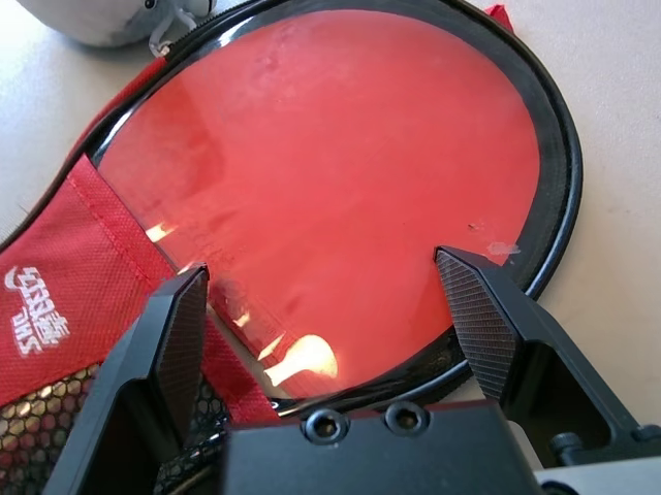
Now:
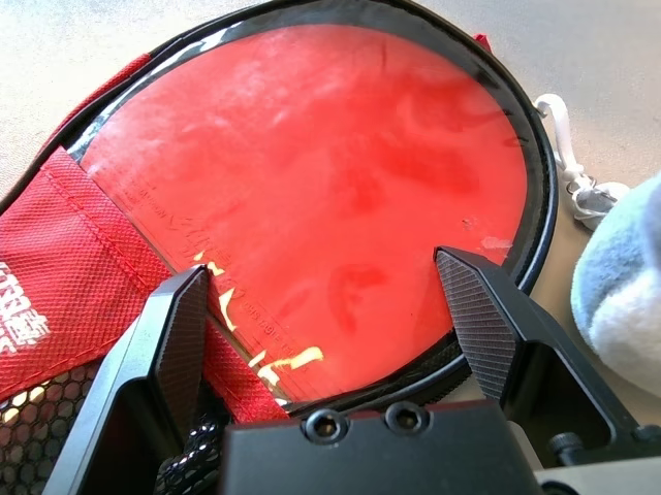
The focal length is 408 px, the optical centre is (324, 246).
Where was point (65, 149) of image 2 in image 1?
[88, 157]
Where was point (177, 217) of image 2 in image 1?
[182, 222]
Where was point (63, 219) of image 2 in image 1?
[85, 227]
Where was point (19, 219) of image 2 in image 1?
[48, 226]
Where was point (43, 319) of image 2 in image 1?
[64, 320]
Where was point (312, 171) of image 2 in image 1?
[312, 172]
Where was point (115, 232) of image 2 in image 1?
[128, 239]
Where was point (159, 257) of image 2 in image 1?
[167, 261]
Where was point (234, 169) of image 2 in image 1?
[237, 173]
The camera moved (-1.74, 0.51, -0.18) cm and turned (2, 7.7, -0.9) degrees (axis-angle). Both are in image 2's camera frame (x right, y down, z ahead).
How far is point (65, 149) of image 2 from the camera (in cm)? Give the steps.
Match in image 1: (88, 157)
Lens distortion: small
With the camera's turn undone = (88, 157) rotated by (-2, -7.7, 0.9) degrees = (12, 160)
Shift in x = 12 - 65 = -53 px
Pixels from centre = 12 - 324 = -312 px
Depth = (focal length · move right - pixels from centre · move ahead) / shift = (408 · (-1.74) - (-312) · (-0.18)) / (-53) = (-709.92 - 56.16) / (-53) = -766.08 / (-53) = 14.5 cm
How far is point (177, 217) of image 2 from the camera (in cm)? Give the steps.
Match in image 1: (182, 222)
Lens distortion: small
With the camera's turn undone = (182, 222) rotated by (-2, -7.7, 0.9) degrees = (118, 232)
Shift in x = 118 - 177 = -59 px
Pixels from centre = 118 - 324 = -206 px
Depth = (focal length · move right - pixels from centre · move ahead) / shift = (408 · (-1.74) - (-206) · (-0.18)) / (-59) = (-709.92 - 37.08) / (-59) = -747 / (-59) = 12.7 cm
